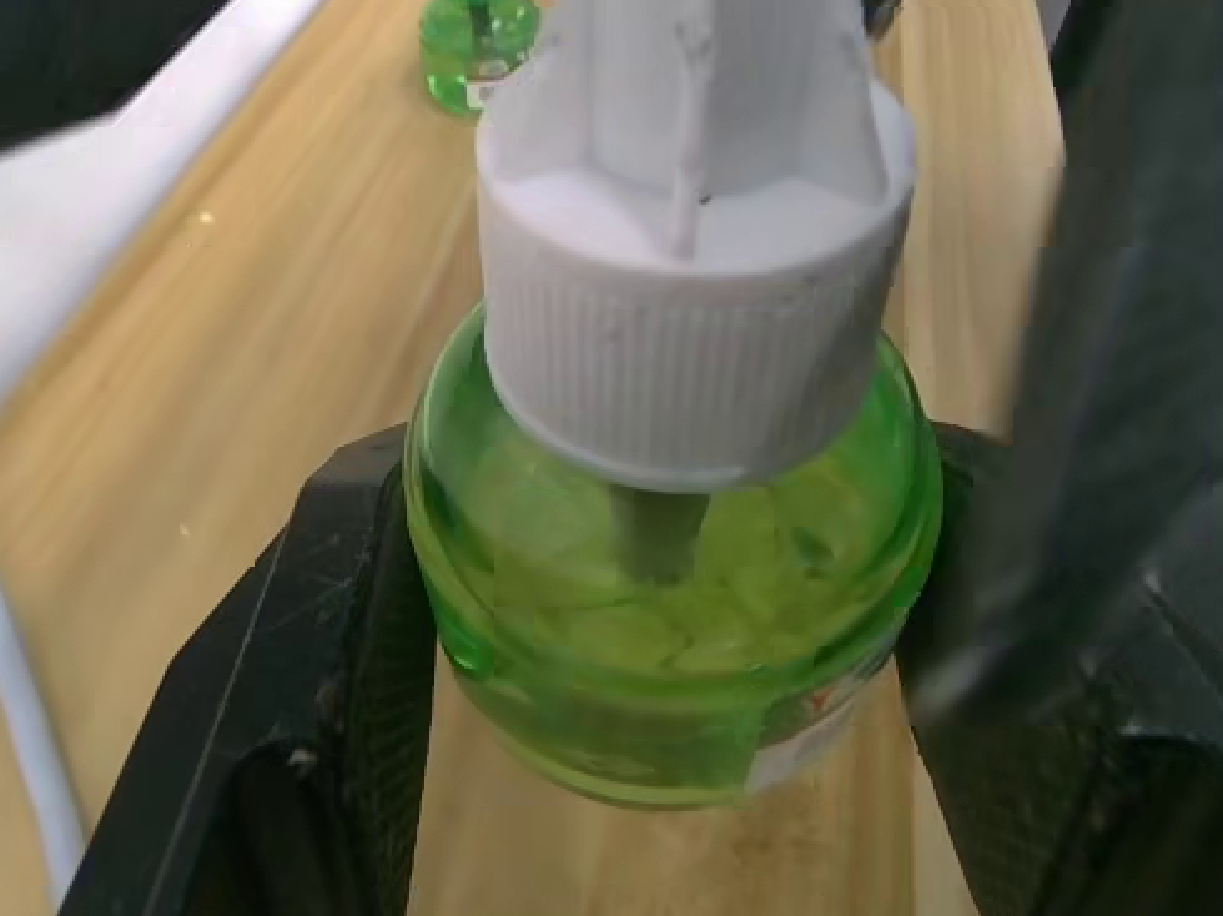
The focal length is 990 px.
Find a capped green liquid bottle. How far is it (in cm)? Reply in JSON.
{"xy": [667, 592], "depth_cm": 6.5}
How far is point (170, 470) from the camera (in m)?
0.242
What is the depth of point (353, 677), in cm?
6.2
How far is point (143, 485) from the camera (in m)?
0.239
